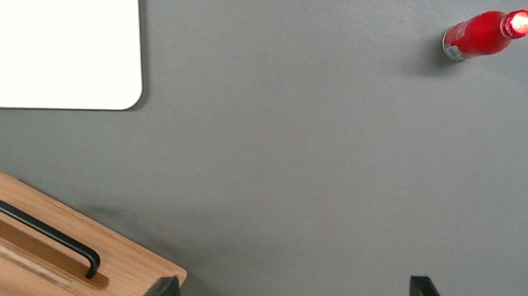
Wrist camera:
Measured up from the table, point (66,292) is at 17 centimeters.
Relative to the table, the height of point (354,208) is 0 centimeters.
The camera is 56 centimeters above the table.
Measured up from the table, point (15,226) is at 11 centimeters.
